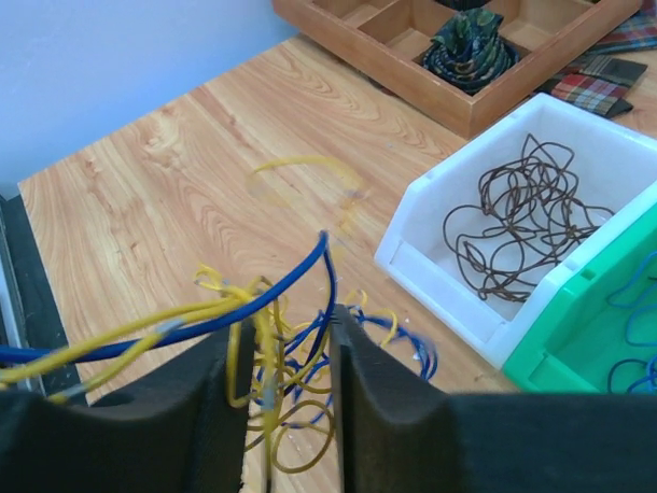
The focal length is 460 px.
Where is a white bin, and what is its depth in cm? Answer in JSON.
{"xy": [631, 167], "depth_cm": 32.1}
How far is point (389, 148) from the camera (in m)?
0.475
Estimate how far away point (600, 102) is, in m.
0.437
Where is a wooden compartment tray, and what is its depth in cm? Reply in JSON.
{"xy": [375, 32], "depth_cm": 52.6}
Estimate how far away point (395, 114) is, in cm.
50.5
